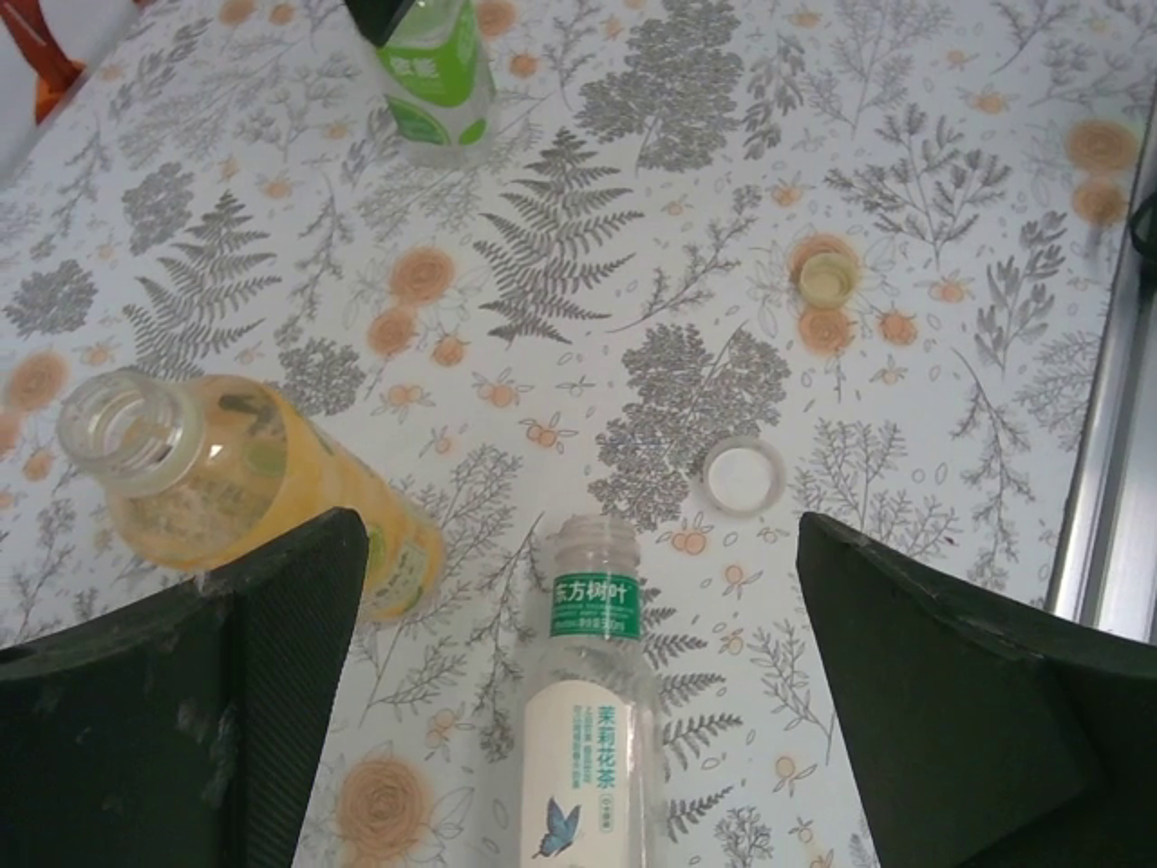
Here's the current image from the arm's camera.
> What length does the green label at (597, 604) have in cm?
3.9
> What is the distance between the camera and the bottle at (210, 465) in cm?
19.6
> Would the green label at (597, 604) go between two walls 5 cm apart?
Yes.
